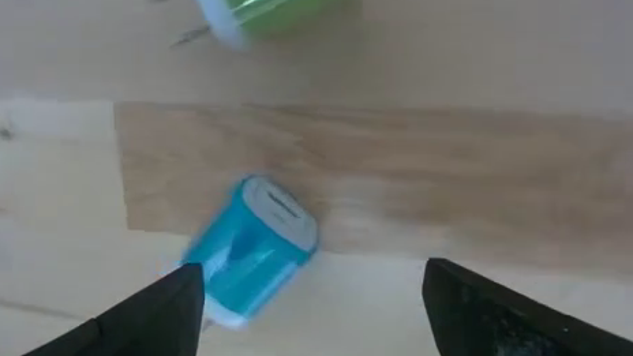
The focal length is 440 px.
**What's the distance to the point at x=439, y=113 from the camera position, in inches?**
about 5.0 inches

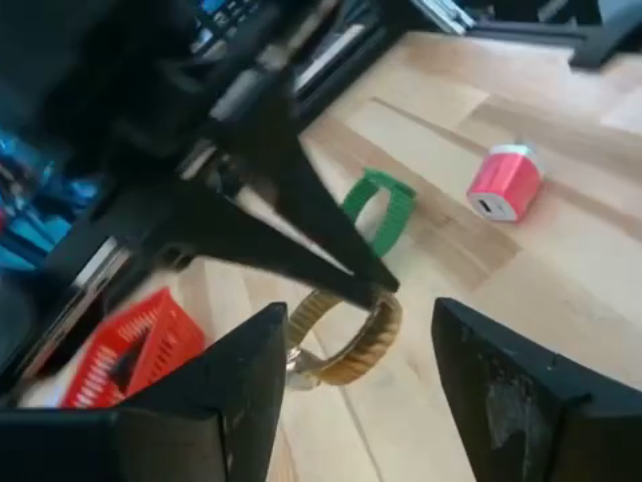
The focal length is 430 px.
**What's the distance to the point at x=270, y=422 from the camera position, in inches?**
about 3.3 inches

